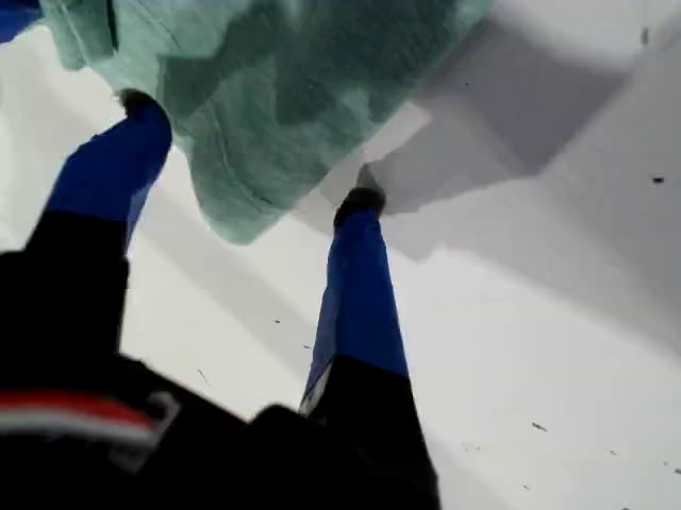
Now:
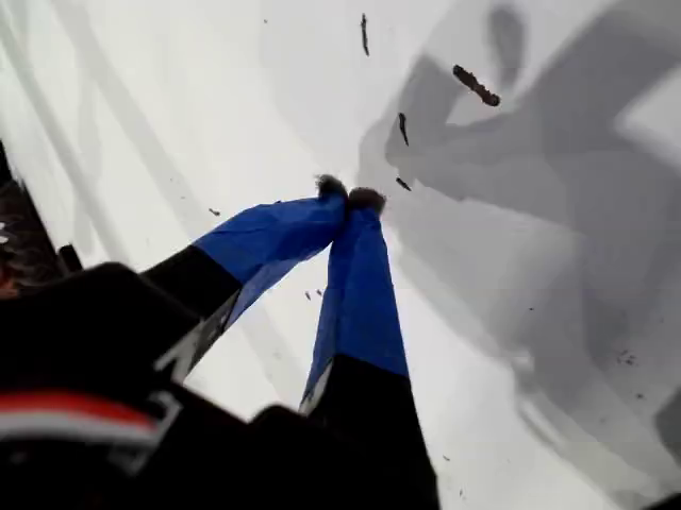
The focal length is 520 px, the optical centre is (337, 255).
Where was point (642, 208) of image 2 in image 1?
out of view
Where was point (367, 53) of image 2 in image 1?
out of view
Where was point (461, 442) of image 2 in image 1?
out of view
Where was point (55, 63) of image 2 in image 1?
out of view
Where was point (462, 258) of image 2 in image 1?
out of view
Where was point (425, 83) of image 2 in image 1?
out of view
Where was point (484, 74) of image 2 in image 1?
out of view
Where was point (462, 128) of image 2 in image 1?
out of view
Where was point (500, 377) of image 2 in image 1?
out of view
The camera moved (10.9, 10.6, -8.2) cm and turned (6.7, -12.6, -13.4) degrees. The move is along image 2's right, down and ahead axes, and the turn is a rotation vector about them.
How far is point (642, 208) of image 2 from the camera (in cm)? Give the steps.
In image 1: out of view, so can't triangulate
Estimated depth ≈ 12.4 cm
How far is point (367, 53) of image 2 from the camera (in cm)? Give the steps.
In image 1: out of view, so can't triangulate
Estimated depth ≈ 17.2 cm
